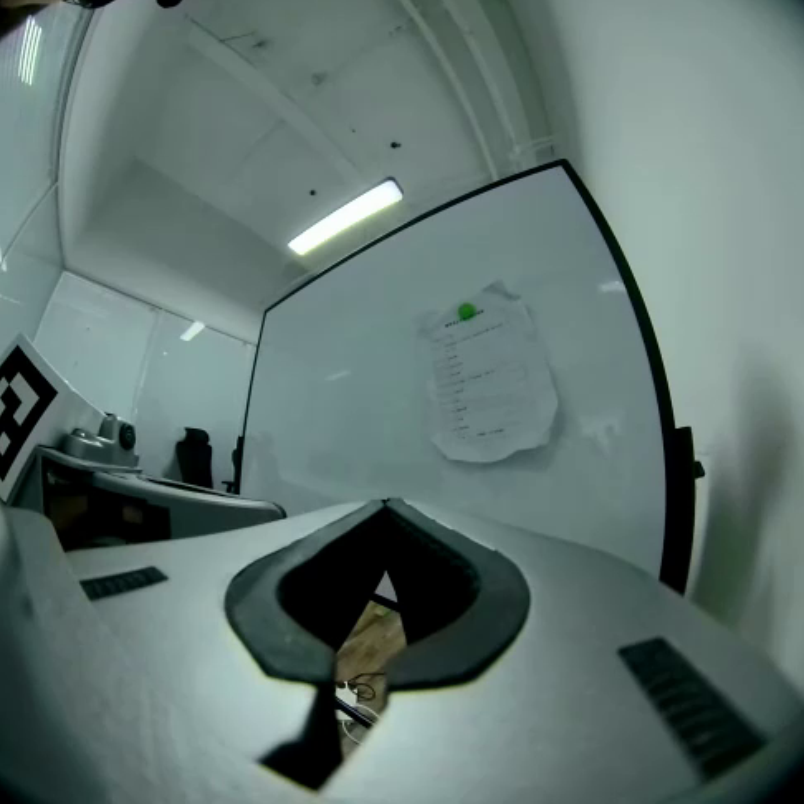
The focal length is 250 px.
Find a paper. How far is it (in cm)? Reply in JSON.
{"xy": [487, 376], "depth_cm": 39.9}
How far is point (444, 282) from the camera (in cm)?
49.8
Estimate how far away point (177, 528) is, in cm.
8.5
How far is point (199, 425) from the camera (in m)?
2.481
